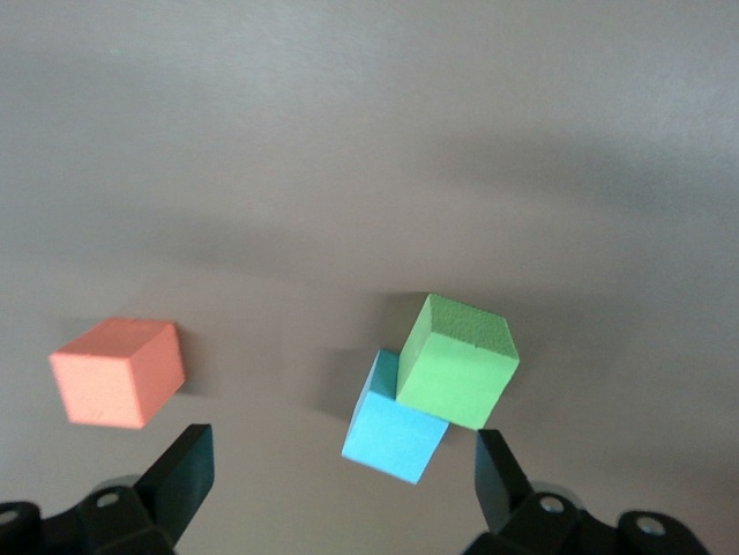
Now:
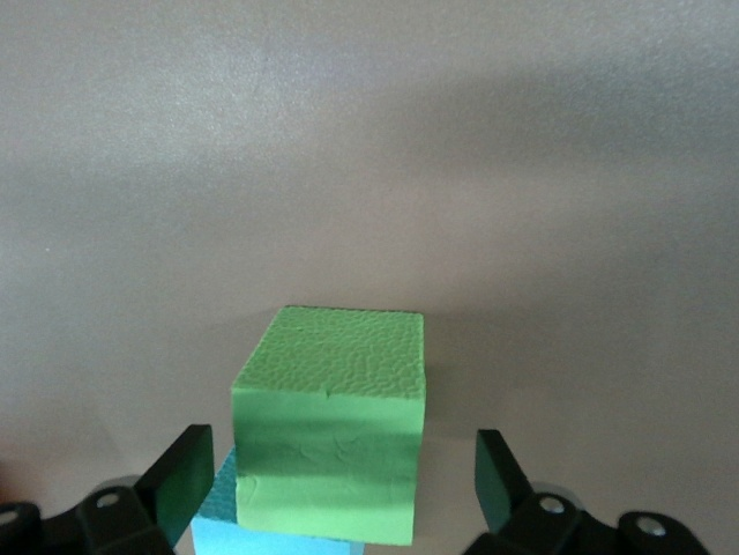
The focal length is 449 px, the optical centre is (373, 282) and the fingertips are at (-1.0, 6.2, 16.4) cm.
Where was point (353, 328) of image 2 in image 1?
[473, 317]
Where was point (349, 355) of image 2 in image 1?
[478, 330]
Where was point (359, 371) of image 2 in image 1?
[486, 339]
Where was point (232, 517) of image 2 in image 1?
[393, 396]
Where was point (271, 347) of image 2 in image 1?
[439, 316]
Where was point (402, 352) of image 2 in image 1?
[502, 336]
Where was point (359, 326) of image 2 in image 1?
[476, 316]
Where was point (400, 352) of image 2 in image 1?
[501, 335]
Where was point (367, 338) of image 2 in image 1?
[482, 323]
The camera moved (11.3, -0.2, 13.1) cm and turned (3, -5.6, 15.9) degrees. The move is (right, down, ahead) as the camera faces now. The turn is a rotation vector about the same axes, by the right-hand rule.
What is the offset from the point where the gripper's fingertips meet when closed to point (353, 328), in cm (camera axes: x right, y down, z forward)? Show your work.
Same point in image 1: (473, 317)
Lens distortion: small
With the camera's turn undone = (473, 317) rotated by (-3, 5.6, -15.9) degrees = (530, 306)
Parallax in x = 530 − 353 = 177 px
Pixels from centre = 530 − 373 = 157 px
Depth = (focal length × move right − pixels from centre × move ahead) / parallax = (449 × 11.3 − 157 × 13.1) / 177 = (5073.7 − 2056.7) / 177 = 3017 / 177 = 17.0 cm
Right of the camera = (x − centre x) × depth / focal length = (353 − 373) × 17.0 / 449 = -0.8 cm
Down from the camera = (y − centre y) × depth / focal length = (328 − 282) × 17.0 / 449 = 1.7 cm
Offset = (right, down, depth) − fingertips = (-0.8, 1.7, 17.0) − (-1.0, 6.2, 16.4) = (0.2, -4.5, 0.6) cm
Between the fingers? no
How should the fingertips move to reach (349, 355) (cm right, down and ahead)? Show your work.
Same point in image 1: (478, 330)
Lens distortion: small
With the camera's turn undone = (478, 330) rotated by (-3, 5.6, -15.9) degrees = (539, 317)
Parallax in x = 539 − 349 = 190 px
Pixels from centre = 539 − 373 = 166 px
Depth = (focal length × move right − pixels from centre × move ahead) / parallax = (449 × 11.3 − 166 × 13.1) / 190 = (5073.7 − 2174.6) / 190 = 2899.1 / 190 = 15.3 cm
Right of the camera = (x − centre x) × depth / focal length = (349 − 373) × 15.3 / 449 = -0.8 cm
Down from the camera = (y − centre y) × depth / focal length = (355 − 282) × 15.3 / 449 = 2.5 cm
Offset = (right, down, depth) − fingertips = (-0.8, 2.5, 15.3) − (-1.0, 6.2, 16.4) = (0.2, -3.7, -1.1) cm
Between the fingers? no
